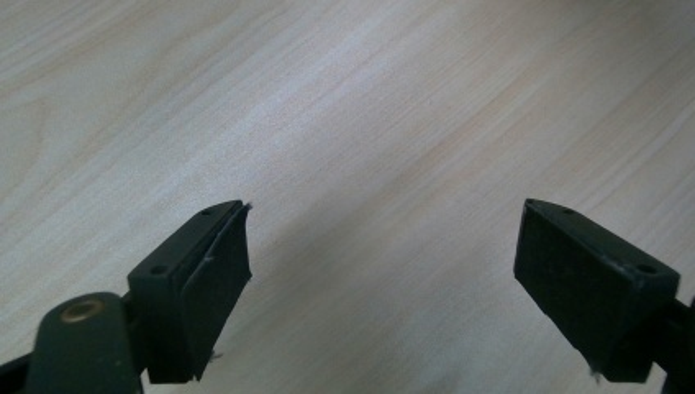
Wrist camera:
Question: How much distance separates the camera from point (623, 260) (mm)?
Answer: 65

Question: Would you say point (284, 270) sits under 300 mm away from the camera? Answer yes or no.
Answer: Yes

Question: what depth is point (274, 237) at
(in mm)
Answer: 140

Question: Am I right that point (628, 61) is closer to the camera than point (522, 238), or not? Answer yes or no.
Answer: No

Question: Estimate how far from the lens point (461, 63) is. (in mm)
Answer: 154

